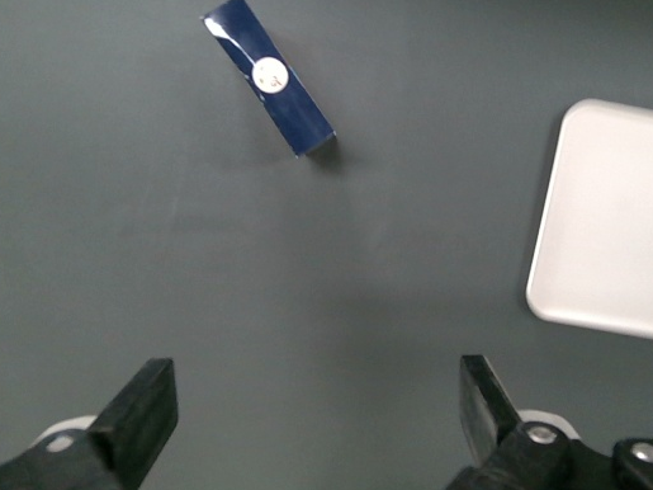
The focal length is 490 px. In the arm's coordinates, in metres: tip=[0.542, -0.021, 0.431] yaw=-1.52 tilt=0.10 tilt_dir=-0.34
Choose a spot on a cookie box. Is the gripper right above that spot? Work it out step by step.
Cookie box: pixel (269, 75)
Spot straight below the gripper: (323, 218)
Gap right in the picture: about -0.047 m
Gap up in the picture: about 0.148 m
Picture right, in the arm's axes = (cos(yaw), sin(yaw)) = (cos(-1.52), sin(-1.52)) = (0.051, -0.999)
Picture up, in the arm's axes = (-sin(yaw), cos(yaw)) = (0.999, 0.051)
Move = gap right * picture right + gap up * picture up = -0.047 * (0.051, -0.999) + 0.148 * (0.999, 0.051) = (0.145, 0.055) m
Goal = tip + move = (0.542, -0.021) + (0.145, 0.055) = (0.687, 0.034) m
Distance to move = sqrt(0.145^2 + 0.055^2) = 0.155 m
Lined up (within 0.02 m)? 0.155 >= 0.02, so no
